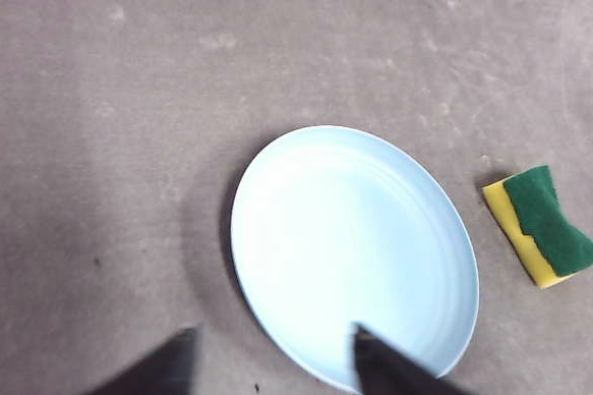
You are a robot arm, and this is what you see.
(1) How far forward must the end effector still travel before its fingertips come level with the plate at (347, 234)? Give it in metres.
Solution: Still 0.22 m.
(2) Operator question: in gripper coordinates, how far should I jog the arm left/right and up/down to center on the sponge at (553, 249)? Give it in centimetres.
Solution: Move 24 cm to the right and 7 cm down.
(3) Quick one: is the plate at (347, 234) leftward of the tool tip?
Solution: No.
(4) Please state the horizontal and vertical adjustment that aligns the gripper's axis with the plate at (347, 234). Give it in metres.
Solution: The sideways and vertical offset from the gripper's axis to the plate at (347, 234) is 0.06 m to the right and 0.05 m down.
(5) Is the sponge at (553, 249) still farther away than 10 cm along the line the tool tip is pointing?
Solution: Yes.
